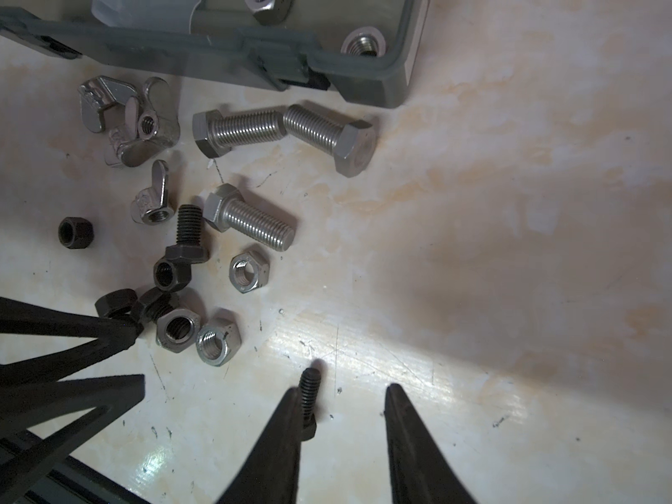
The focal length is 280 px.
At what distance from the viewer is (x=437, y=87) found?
142mm

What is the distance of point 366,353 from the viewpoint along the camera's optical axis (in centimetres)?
16.0

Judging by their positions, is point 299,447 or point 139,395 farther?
point 139,395

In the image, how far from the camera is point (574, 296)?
0.418 ft

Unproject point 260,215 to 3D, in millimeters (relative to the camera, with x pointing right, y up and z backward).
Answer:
(-44, 20, -166)

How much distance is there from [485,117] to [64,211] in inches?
12.54

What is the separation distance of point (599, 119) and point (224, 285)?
0.218 m

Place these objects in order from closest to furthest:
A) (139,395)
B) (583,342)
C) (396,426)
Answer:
(396,426) < (583,342) < (139,395)

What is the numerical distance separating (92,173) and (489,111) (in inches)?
11.22

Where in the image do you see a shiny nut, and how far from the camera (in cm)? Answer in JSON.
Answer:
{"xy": [363, 43], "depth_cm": 14.2}

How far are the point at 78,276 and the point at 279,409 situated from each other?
24.7cm

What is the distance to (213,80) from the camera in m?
0.179

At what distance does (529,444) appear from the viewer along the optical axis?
0.443ft

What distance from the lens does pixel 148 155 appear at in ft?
0.640

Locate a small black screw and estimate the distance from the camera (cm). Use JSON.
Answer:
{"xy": [311, 400], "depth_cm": 16.1}

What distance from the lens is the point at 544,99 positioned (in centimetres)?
12.8

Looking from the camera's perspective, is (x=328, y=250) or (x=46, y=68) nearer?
(x=328, y=250)

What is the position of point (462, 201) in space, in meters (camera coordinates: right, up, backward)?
(0.065, 0.024, -0.141)

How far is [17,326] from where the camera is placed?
0.487 feet
